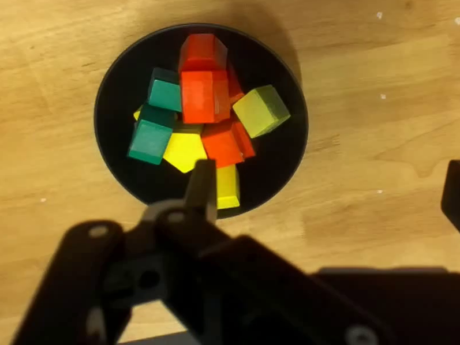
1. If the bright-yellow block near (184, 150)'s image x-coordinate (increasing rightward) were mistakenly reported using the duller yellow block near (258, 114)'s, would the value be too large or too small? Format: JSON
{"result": "too large"}
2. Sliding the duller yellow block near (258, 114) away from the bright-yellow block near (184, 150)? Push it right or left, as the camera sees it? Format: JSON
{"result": "right"}
